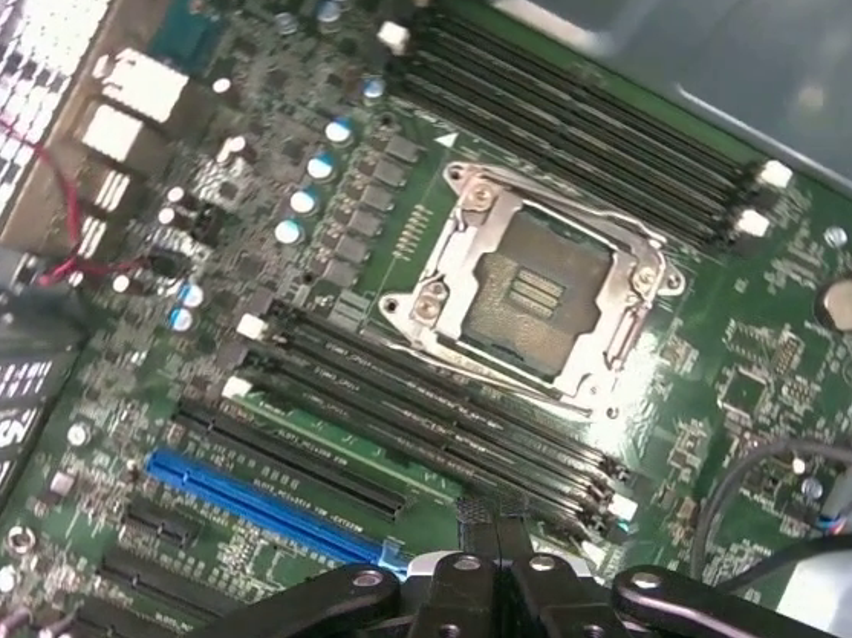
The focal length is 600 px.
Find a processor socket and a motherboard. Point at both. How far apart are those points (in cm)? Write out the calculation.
Processor socket: at (531, 299), depth ≈ 22.9 cm
Motherboard: at (456, 265), depth ≈ 22.1 cm
Offset across the image ≈ 3.1 cm
Depth offset = 22.9 - 22.1 = 0.8 cm
Straight-line distance = √(offset across the image² + depth offset²) = √(3.1² + 0.8²) = 3.2 cm
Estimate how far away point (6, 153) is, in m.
0.17
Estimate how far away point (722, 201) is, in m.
0.23
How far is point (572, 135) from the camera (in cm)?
22.7
